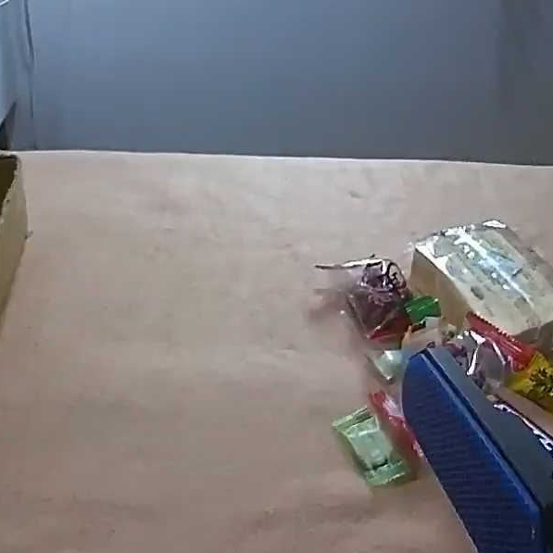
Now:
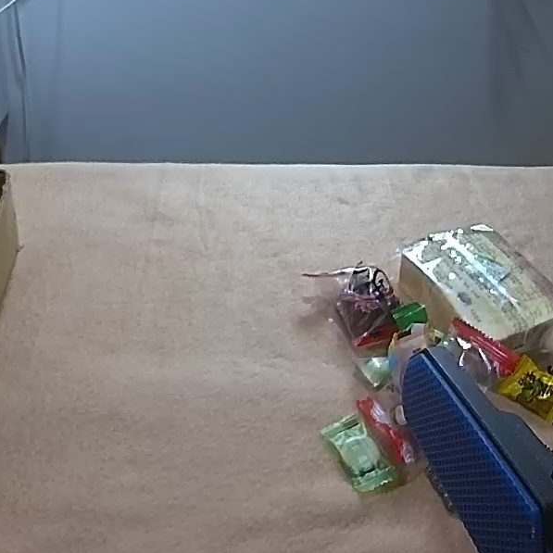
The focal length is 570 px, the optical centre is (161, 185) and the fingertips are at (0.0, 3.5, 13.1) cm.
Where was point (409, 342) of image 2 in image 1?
[424, 335]
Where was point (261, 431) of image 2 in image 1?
[272, 422]
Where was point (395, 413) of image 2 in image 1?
[404, 408]
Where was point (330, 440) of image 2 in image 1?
[342, 432]
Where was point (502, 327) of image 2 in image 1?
[515, 322]
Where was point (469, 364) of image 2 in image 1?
[483, 359]
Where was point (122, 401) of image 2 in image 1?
[130, 390]
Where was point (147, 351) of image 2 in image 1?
[156, 340]
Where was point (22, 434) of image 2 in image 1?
[28, 423]
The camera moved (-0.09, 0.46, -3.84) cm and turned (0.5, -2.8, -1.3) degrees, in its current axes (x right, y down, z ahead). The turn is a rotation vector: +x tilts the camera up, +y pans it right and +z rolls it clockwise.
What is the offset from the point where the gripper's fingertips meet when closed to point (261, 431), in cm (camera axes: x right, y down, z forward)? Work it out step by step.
In image 1: (272, 422)
Lens distortion: too large to triangulate
Depth by eye ~ 28.2 cm
Right of the camera ~ 5.4 cm
Down from the camera ~ 13.2 cm
Offset = (right, down, depth) - fingertips = (5.4, 13.2, 28.2) - (0.0, 3.5, 13.1) = (5.4, 9.7, 15.1) cm
Between the fingers? no
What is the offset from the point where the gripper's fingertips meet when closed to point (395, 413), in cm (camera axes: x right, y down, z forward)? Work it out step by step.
In image 1: (404, 408)
Lens distortion: too large to triangulate
Depth by eye ~ 27.7 cm
Right of the camera ~ 12.9 cm
Down from the camera ~ 12.6 cm
Offset = (right, down, depth) - fingertips = (12.9, 12.6, 27.7) - (0.0, 3.5, 13.1) = (12.9, 9.1, 14.6) cm
Between the fingers? no
